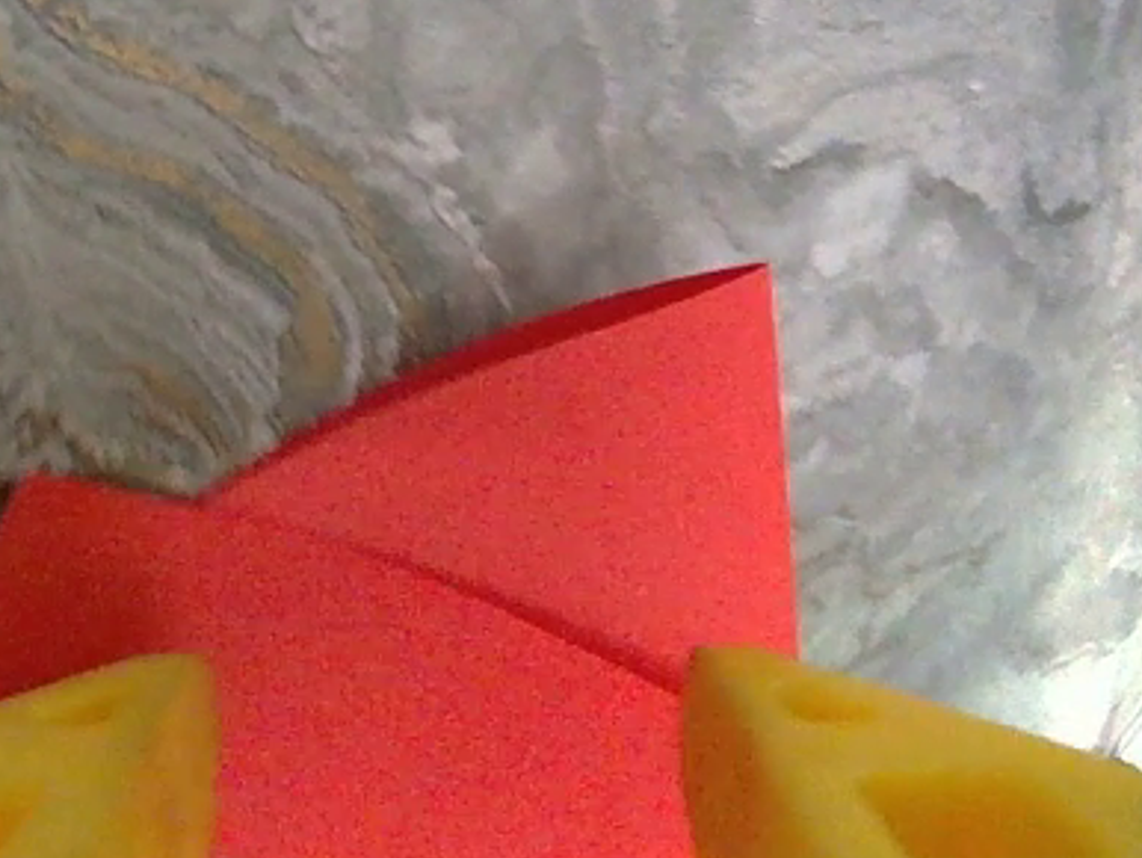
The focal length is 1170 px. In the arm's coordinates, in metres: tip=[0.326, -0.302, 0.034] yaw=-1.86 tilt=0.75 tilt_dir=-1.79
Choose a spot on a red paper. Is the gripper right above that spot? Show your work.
Red paper: pixel (448, 602)
Spot straight below the gripper: (349, 640)
Offset right in the picture ≈ 0.009 m
Offset up in the picture ≈ 0.000 m
Picture right, in the arm's axes = (cos(yaw), sin(yaw)) = (cos(-1.86), sin(-1.86)) = (-0.285, -0.958)
Picture up, in the arm's axes = (-sin(yaw), cos(yaw)) = (0.958, -0.285)
Move = offset right × picture right + offset up × picture up = 0.009 × (-0.285, -0.958) + 0.000 × (0.958, -0.285) = (-0.003, -0.009) m
Goal = tip + move = (0.326, -0.302) + (-0.003, -0.009) = (0.323, -0.311) m
Distance to move = √((-0.003)² + (-0.009)²) = 0.009 m
Lined up (within 0.02 m)? 0.009 < 0.02, so yes
